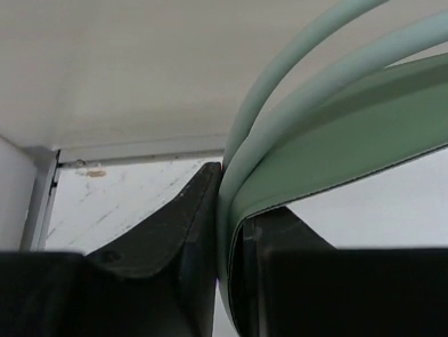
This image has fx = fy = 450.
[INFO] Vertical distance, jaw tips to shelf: 36.3 centimetres.
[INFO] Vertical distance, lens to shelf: 49.8 centimetres.
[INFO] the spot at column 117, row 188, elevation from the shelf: 0.0 centimetres.
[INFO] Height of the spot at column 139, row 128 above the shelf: 1.9 centimetres.
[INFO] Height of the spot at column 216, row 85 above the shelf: 9.8 centimetres.
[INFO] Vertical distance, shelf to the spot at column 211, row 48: 16.4 centimetres.
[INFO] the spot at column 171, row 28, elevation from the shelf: 20.1 centimetres.
